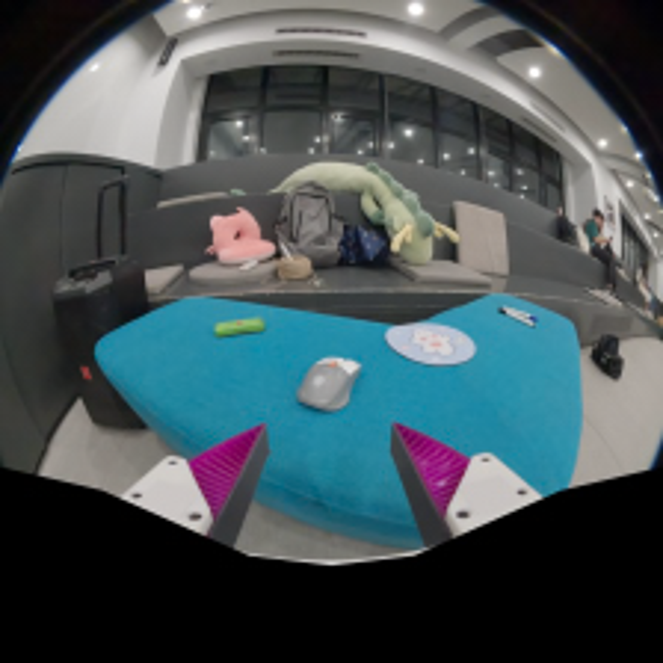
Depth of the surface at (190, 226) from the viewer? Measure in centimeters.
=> I'd estimate 121.4 cm.
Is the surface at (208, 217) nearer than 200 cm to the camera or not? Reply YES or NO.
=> YES
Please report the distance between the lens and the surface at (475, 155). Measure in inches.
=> Close to 98.2 in.
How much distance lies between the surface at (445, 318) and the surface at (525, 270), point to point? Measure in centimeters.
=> The distance is about 166.9 cm.
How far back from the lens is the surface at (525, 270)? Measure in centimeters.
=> The camera is 164.6 cm from the surface at (525, 270).
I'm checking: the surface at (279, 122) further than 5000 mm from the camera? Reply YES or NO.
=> NO
